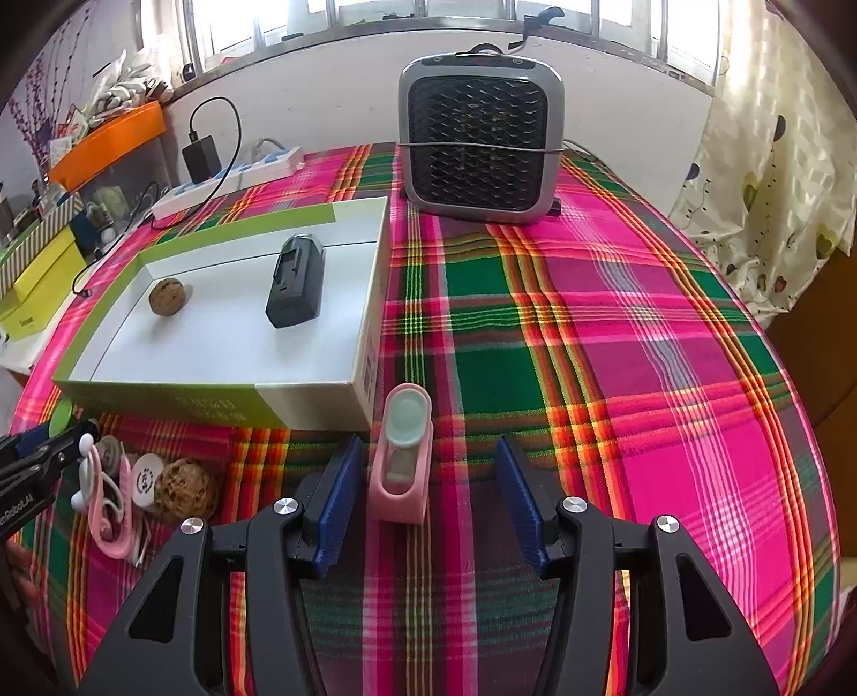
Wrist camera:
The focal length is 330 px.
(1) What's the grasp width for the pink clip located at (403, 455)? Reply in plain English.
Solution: Approximately 18 millimetres.
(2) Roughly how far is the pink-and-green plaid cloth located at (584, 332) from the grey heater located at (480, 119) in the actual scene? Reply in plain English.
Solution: Straight line: 149 millimetres.
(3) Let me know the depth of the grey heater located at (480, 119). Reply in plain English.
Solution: I'd estimate 170 millimetres.
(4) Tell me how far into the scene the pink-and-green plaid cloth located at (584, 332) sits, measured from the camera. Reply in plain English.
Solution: Close to 162 millimetres.
